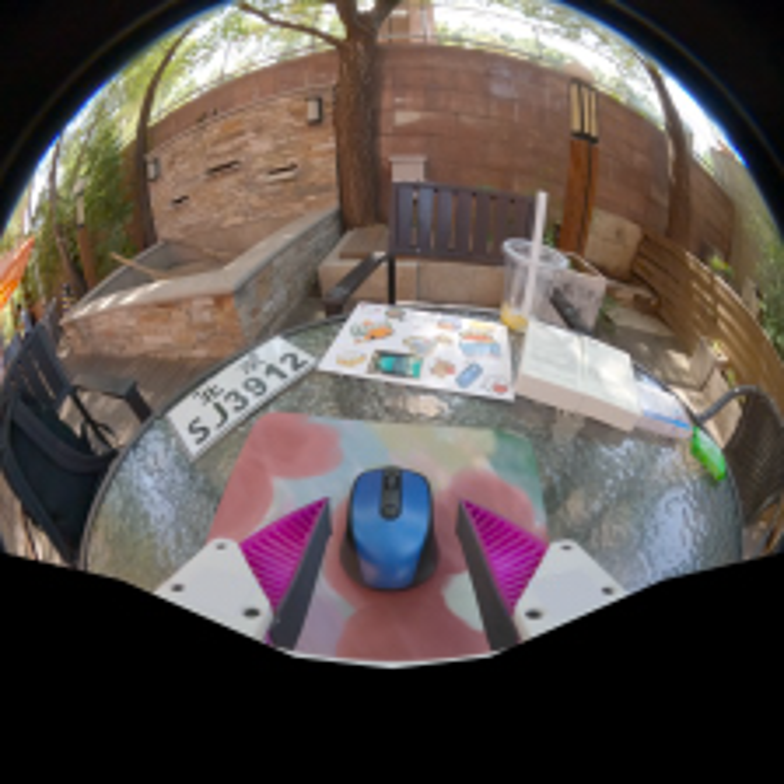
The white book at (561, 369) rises 0.028 meters from the tabletop.
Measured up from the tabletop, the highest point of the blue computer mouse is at 0.038 meters.
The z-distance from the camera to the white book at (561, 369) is 0.286 meters.
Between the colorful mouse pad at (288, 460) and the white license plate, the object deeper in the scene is the white license plate.
